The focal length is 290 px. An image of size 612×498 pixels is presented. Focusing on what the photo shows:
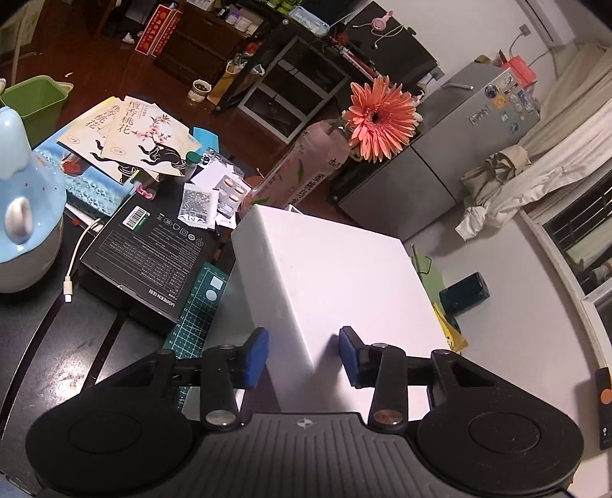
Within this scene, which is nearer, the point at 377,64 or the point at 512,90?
the point at 512,90

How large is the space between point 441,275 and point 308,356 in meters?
1.59

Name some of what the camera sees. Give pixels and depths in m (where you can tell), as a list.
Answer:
- white cable (68,288)
- white box (337,276)
- blister pack (230,190): 0.396 m
- pale blue ceramic pot (27,218)
- orange gerbera (381,119): 0.280 m
- black carton (149,261): 0.222 m

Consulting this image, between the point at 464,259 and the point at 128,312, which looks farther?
the point at 464,259

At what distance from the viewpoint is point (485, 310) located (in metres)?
1.16

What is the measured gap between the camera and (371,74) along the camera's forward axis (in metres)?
1.21

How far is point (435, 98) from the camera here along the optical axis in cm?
146.3

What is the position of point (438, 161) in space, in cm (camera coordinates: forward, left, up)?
(141.8, -75.5, 60.7)

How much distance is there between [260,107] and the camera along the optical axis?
1689 millimetres

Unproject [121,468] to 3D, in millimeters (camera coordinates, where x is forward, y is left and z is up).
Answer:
(40, 39, -43)

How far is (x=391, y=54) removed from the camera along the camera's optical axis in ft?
4.51

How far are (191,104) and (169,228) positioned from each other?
1523 millimetres

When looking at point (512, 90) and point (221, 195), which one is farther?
point (512, 90)

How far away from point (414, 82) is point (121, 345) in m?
2.04

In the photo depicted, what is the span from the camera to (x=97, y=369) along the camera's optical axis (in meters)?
0.18

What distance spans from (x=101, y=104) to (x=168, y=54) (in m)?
1.64

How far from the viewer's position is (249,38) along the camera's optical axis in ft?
4.04

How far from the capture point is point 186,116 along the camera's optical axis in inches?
50.59
